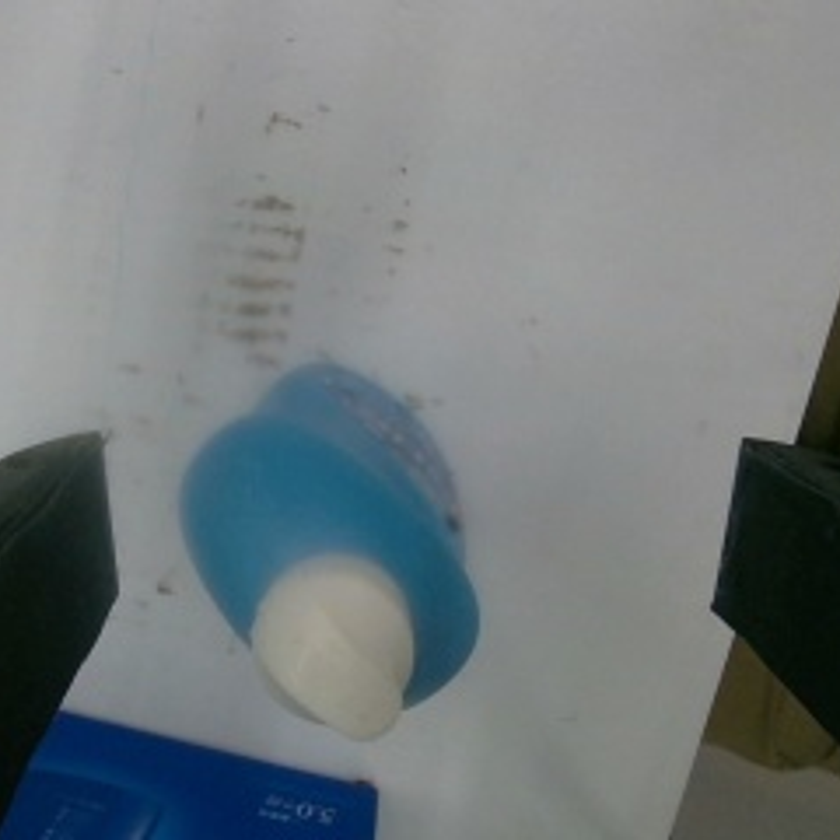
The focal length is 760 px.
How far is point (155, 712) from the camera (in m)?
0.366
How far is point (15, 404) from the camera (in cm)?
34.5
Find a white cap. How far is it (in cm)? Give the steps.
Position in the image: (330, 631)
Opposite edges: (262, 603), (412, 672)
Size in the image = √((412 - 262)² + (672 - 603)²) = 165 px
True size ≈ 3.3 cm
Depth = focal length × true size / size in the image = 760 × 3.3 / 165 = 15.2 cm
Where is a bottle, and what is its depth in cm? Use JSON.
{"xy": [316, 498], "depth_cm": 17.6}
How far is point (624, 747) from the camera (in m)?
0.350
